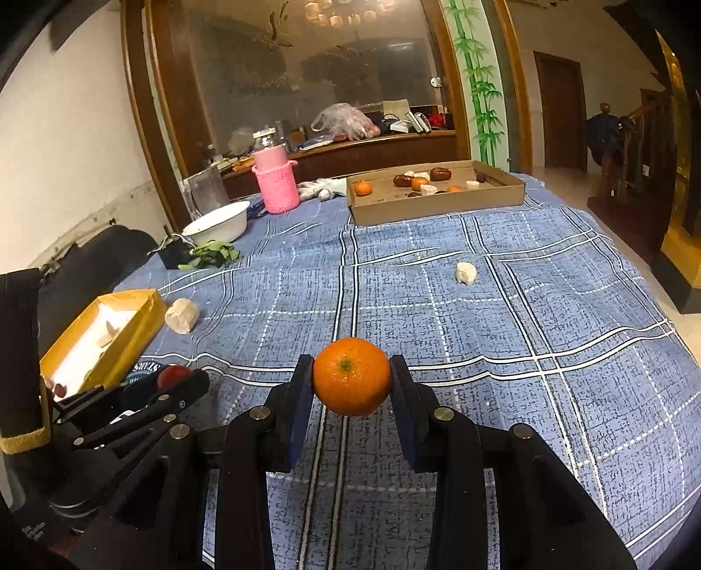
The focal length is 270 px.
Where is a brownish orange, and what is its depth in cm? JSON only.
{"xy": [351, 371], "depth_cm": 10.2}
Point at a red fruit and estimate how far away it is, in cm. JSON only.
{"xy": [174, 375], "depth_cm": 15.1}
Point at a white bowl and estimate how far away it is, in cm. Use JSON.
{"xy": [222, 224], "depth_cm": 43.1}
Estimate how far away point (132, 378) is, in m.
0.22
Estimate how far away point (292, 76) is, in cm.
85.1
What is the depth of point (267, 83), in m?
0.89
